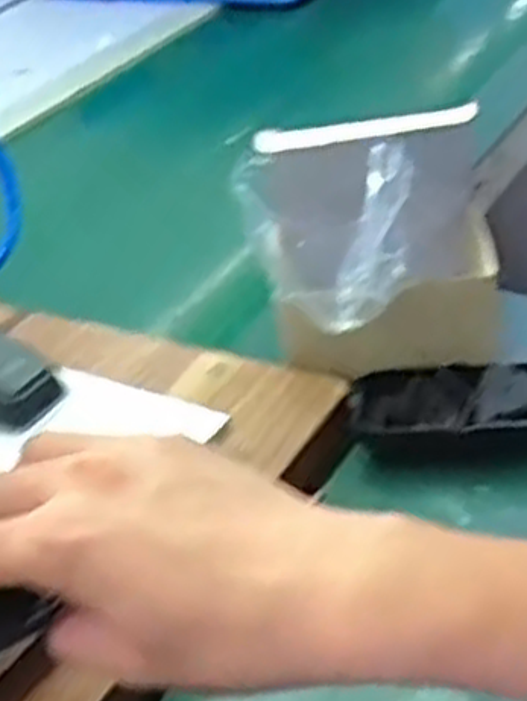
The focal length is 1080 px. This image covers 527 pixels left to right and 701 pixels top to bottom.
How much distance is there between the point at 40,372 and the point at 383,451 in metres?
0.176

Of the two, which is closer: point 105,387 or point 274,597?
point 274,597

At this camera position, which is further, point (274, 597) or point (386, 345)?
point (386, 345)

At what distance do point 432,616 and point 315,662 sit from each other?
0.038 metres

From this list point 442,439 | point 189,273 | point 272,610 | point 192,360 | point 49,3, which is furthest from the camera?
point 189,273

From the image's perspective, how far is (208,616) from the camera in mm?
323

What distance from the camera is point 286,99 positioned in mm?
1356

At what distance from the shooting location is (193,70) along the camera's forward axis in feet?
4.376

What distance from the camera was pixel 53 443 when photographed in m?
0.378

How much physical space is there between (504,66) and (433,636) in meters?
1.457

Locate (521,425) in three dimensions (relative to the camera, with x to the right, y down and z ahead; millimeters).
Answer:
(129, 38, 529)

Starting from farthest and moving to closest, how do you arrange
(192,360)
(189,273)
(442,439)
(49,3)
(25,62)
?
(189,273) > (49,3) > (25,62) > (192,360) > (442,439)

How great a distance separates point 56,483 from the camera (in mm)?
346

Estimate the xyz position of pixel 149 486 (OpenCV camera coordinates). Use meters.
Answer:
(-0.036, 0.043, 0.341)

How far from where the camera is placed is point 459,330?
575 mm

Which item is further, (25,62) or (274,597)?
(25,62)

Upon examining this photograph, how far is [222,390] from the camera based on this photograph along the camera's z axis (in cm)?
59.4

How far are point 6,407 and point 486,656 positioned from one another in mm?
307

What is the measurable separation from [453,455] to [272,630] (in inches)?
9.30

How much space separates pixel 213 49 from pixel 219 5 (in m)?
0.085

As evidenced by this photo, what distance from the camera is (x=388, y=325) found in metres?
0.566

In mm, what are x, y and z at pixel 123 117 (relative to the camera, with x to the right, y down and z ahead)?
(-183, -306, 1435)

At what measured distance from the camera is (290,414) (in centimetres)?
58.1
